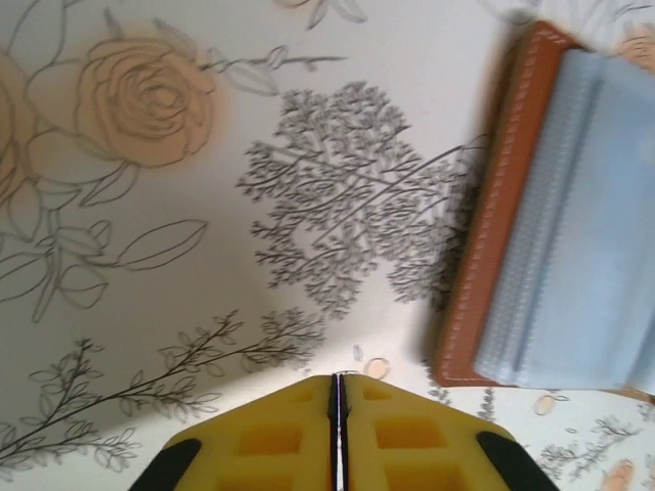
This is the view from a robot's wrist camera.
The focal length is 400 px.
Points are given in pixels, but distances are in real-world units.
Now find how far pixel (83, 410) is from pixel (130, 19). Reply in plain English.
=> 86 mm or so.
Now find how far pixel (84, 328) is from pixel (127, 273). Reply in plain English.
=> 15 mm or so.
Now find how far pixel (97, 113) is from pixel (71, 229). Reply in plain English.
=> 25 mm or so.
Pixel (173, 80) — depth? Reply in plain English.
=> The camera is 84 mm from pixel (173, 80).
